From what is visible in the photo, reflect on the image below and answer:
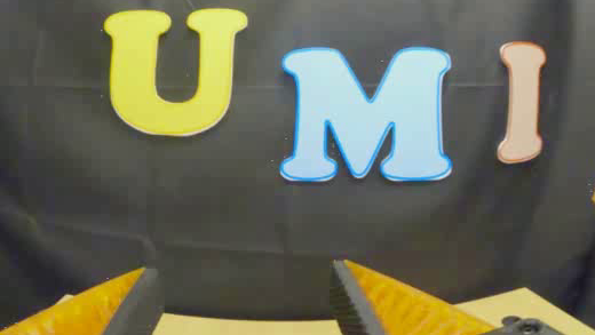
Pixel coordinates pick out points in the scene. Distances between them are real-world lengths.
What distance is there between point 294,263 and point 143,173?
35.1 centimetres

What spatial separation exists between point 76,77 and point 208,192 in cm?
37.8

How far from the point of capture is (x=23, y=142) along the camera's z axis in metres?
0.622

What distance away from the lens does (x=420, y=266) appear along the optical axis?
2.342 feet

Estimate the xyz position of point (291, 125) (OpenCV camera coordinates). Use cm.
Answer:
(-1.1, -8.6, 65.7)

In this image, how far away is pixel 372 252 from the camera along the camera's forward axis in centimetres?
70.9

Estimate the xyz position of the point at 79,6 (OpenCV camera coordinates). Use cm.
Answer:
(-45.1, -36.9, 59.1)

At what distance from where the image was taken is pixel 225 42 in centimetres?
62.7

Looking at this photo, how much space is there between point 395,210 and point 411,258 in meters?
0.129

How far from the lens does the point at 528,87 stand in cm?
63.8

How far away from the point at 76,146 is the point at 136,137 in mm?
137

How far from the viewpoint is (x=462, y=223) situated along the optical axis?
68.8cm

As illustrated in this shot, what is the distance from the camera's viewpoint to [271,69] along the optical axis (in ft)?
2.093

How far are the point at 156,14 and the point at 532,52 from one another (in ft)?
2.580

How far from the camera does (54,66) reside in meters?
0.607

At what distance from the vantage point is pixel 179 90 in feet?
2.102

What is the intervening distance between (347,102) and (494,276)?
559mm

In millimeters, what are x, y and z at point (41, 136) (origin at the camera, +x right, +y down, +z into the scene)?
(-525, -51, 624)
